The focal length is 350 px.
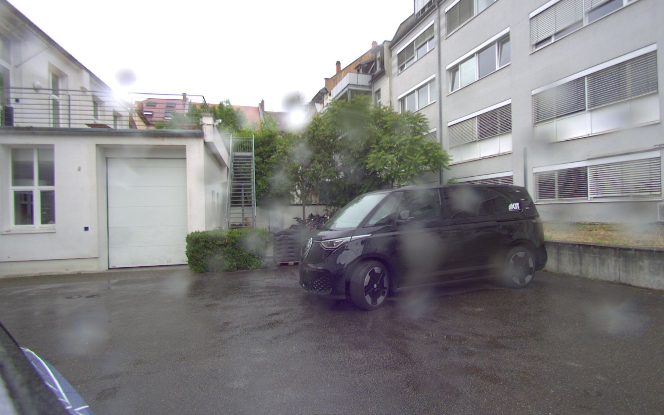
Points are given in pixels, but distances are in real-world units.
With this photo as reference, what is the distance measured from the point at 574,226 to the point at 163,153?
1342cm

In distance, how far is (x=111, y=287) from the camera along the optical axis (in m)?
10.5

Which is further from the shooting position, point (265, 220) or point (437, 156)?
point (265, 220)

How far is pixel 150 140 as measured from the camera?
10.2m

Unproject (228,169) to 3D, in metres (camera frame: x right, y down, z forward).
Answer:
(-4.99, -1.78, 17.42)

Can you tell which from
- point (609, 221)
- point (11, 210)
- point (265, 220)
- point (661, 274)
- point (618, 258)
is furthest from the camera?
point (265, 220)

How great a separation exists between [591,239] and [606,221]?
5.70 m

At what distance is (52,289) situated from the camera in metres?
9.61

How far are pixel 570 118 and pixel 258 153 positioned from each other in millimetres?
16136

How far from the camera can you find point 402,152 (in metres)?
16.0

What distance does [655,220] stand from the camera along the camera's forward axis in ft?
33.3

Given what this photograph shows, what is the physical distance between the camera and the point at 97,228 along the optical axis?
9.91 m

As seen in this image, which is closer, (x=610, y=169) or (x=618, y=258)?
(x=618, y=258)

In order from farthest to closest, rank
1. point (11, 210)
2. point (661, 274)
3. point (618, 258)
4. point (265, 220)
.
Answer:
1. point (265, 220)
2. point (11, 210)
3. point (618, 258)
4. point (661, 274)

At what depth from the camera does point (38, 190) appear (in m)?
9.95

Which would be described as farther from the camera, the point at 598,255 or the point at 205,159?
the point at 205,159

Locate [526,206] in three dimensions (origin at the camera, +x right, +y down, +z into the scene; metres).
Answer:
(3.73, 0.00, 6.45)

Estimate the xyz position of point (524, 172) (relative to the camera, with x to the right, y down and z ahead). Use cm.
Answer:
(824, -138, 1439)

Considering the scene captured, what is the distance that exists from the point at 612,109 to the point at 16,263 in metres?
18.6

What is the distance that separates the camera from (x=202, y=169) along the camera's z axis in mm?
10498

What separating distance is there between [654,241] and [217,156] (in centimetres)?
1265

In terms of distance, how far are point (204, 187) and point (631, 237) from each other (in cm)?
1074

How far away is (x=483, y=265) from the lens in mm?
5798
